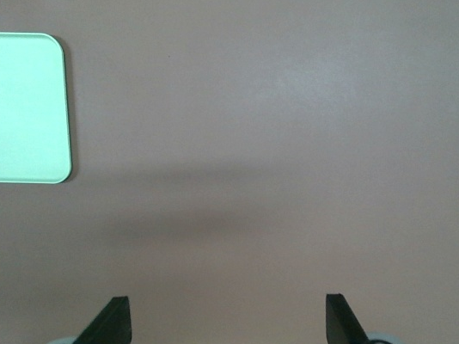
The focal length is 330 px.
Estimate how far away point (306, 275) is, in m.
0.649
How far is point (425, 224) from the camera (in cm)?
62.3
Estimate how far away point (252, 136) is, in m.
0.602
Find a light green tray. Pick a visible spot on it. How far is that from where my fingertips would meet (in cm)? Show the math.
Where the fingertips would meet: at (228, 299), depth ≈ 16.4 cm
Light green tray: at (21, 146), depth ≈ 61.5 cm
Forward = object depth - fingertip depth = 61.5 - 16.4 = 45.1 cm
Right of the fingertips ≈ -41.6 cm
Down from the fingertips ≈ -11.9 cm
Total distance = √(forward² + right² + down²) = √(45.1² + (-41.6)² + (-11.9)²) = 62.5 cm
